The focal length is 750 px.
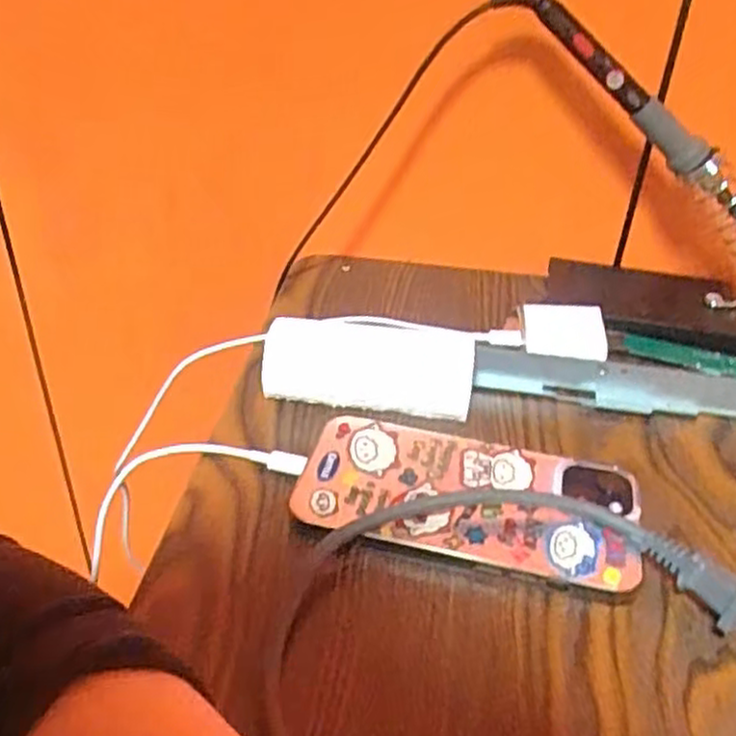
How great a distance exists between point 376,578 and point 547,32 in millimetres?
294

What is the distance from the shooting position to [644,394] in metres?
0.39

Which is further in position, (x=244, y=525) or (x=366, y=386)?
(x=366, y=386)

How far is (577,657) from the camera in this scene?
276 mm

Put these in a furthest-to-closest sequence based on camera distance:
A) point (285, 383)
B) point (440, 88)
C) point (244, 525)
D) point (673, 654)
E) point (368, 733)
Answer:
point (440, 88) > point (285, 383) > point (244, 525) > point (673, 654) > point (368, 733)

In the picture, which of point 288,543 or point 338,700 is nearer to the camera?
point 338,700

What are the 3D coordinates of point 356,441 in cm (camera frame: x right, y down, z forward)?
(-0.5, 3.4, 34.8)

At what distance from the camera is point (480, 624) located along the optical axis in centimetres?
28.6

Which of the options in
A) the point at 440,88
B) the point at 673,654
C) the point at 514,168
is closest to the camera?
the point at 673,654

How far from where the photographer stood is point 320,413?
379mm

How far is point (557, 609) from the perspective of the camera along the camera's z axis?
11.48 inches

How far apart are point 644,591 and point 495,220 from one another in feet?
1.01

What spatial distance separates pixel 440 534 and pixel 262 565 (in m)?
0.07

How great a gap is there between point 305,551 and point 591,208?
352 millimetres

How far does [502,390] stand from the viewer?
1.315 feet

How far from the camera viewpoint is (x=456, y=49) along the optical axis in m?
0.39

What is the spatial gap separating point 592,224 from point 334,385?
0.875 ft

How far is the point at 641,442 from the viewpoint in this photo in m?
0.37

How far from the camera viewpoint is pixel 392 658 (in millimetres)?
274

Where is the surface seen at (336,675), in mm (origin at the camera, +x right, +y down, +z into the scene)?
(-11, 109, 268)

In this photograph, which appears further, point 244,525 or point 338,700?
point 244,525

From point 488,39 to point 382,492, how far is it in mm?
240

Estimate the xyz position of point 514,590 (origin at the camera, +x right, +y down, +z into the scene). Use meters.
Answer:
(0.058, 0.087, 0.297)
